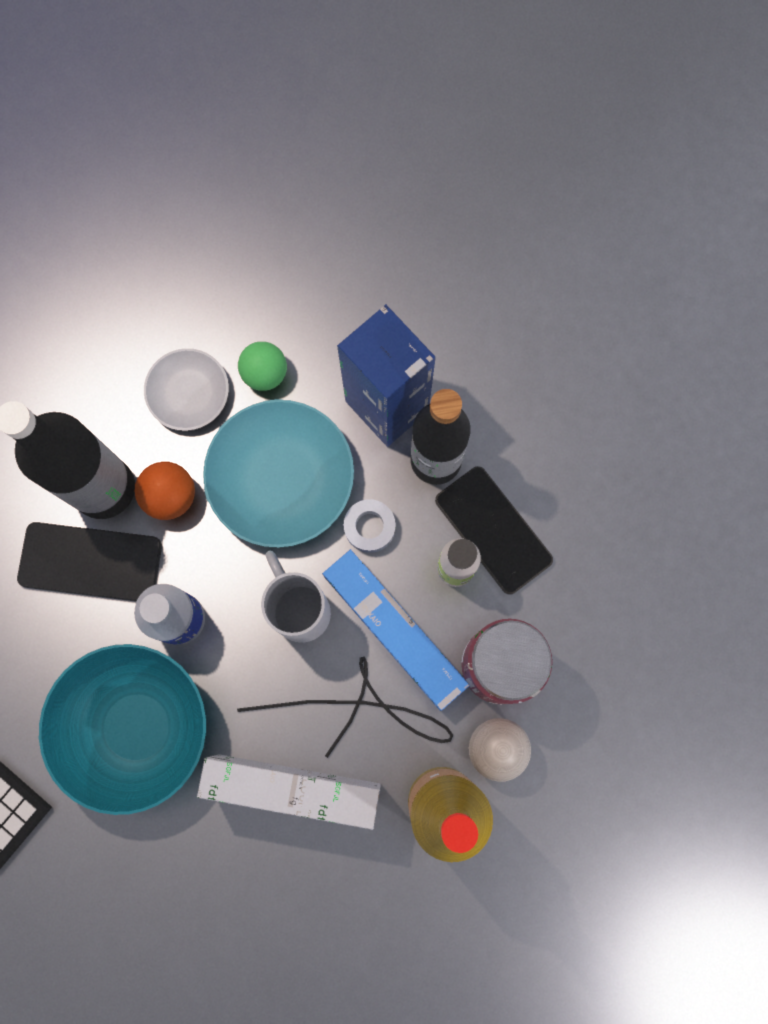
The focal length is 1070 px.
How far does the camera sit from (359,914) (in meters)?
1.153

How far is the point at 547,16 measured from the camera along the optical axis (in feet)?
4.416

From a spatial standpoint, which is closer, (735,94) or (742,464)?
(742,464)

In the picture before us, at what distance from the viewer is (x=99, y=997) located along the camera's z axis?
3.738 feet

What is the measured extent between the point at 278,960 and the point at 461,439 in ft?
1.934

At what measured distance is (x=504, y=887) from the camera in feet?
3.796

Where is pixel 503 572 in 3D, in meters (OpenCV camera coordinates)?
(0.135, 0.069, 1.211)

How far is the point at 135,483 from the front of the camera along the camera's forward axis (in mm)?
1194

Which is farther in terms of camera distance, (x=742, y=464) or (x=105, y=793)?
(x=742, y=464)

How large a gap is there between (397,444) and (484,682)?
0.316 meters

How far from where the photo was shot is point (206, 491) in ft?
3.955

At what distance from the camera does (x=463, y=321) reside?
1.274m

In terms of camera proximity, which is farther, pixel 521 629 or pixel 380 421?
pixel 380 421

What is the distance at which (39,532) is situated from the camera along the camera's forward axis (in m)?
1.222

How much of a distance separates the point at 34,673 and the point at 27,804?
0.142 metres

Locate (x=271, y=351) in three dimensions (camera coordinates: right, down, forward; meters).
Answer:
(-0.128, -0.182, 1.214)

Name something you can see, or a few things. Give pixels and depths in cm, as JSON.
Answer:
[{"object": "bowl", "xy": [122, 729], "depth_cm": 118.6}]

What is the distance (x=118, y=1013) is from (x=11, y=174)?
3.213ft
